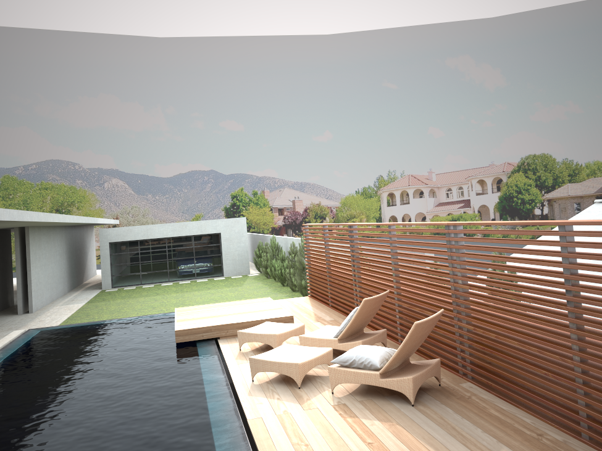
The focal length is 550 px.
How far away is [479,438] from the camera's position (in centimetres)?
467

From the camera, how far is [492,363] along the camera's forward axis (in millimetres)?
5725

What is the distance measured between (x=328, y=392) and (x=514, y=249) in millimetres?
2559

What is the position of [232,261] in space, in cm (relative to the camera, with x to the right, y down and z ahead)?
(-331, 172, 2663)

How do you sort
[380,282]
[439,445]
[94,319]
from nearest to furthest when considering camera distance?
[439,445]
[380,282]
[94,319]

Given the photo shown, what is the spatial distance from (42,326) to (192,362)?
10.0 meters

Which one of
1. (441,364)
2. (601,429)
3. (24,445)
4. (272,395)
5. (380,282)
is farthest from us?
(380,282)

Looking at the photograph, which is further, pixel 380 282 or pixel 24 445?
pixel 380 282

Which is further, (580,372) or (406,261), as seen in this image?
(406,261)

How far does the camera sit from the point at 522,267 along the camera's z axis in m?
5.09

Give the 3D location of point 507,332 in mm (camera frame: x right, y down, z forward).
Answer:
(1962, 1008, 5264)

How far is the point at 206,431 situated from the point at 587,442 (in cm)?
328

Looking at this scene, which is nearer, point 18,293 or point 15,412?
point 15,412

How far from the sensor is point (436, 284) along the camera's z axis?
687cm

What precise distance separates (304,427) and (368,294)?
4.26 m

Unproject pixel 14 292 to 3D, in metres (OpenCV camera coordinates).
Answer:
(-14.23, 3.29, 27.63)

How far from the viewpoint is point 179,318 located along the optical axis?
10.3 metres

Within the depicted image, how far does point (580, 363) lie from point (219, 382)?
416 cm

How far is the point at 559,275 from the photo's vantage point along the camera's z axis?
4.46 meters

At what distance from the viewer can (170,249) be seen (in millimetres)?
26131

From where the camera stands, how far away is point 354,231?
9649 millimetres

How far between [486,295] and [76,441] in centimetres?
429

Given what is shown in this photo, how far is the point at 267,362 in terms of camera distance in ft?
21.7
